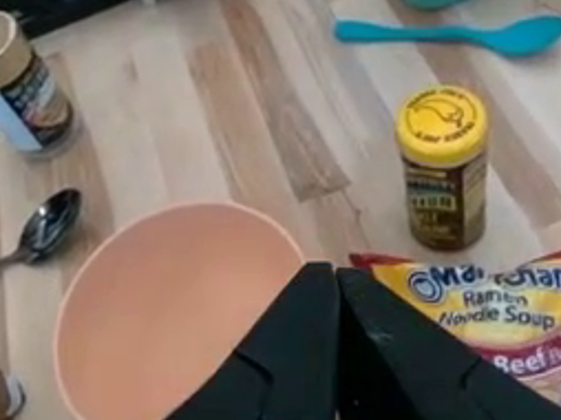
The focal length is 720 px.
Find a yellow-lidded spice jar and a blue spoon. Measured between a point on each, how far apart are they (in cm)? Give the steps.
Yellow-lidded spice jar: pixel (442, 124), depth ≈ 38.1 cm
Blue spoon: pixel (522, 38), depth ≈ 53.7 cm
Difference across the image ≈ 12.4 cm
Depth difference = 53.7 - 38.1 = 15.6 cm
Distance = √(difference across the image² + depth difference²) = √(12.4² + 15.6²) = 19.9 cm
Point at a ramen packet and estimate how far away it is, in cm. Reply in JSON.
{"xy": [522, 312], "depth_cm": 36.2}
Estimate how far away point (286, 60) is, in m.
0.588
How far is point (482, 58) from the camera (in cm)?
54.2
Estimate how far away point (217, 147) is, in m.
0.552
